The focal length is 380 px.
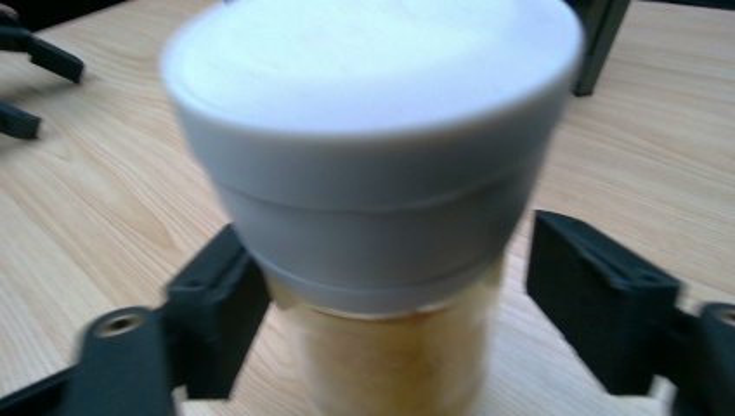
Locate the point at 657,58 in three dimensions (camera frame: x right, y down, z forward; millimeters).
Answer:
(201, -104, 257)

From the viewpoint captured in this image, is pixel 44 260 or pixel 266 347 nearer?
pixel 266 347

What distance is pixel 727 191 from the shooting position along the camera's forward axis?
0.17 m

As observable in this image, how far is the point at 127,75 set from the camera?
0.971 ft

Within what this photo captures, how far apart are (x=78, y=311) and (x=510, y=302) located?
0.562 ft

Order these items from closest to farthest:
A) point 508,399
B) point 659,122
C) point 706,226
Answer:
point 508,399 → point 706,226 → point 659,122

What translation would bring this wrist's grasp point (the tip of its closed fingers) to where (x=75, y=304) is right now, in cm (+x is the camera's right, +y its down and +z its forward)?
(-12.9, 3.1, 4.1)

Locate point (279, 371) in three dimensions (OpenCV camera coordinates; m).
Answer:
(-0.029, 0.055, 0.127)

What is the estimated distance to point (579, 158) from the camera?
19.2 cm

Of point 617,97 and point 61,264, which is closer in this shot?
point 61,264

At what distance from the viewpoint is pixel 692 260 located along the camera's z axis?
0.15m

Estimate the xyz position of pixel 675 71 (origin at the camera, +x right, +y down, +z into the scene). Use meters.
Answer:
(0.201, -0.089, 0.243)

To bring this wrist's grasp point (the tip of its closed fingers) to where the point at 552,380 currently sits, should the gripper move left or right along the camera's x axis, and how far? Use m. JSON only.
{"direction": "right", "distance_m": 0.052}

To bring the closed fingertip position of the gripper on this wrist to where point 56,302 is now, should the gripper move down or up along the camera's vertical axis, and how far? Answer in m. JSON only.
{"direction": "down", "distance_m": 0.030}

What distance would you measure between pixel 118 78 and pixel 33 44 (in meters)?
0.05

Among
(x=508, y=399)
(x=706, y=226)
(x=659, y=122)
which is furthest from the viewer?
(x=659, y=122)

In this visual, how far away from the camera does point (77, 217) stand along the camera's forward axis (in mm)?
189

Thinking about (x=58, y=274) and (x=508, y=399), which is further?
(x=58, y=274)

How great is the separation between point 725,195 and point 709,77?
0.12 meters

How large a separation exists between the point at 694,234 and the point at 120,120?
32.3 centimetres

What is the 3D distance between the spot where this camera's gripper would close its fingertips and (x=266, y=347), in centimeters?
6.0

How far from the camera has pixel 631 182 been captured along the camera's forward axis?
0.18 meters

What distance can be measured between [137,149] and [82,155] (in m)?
0.03

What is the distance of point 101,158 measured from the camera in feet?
0.73

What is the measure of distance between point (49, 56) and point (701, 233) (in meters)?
0.40

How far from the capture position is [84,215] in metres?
0.19

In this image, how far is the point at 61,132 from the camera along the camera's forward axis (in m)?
0.24
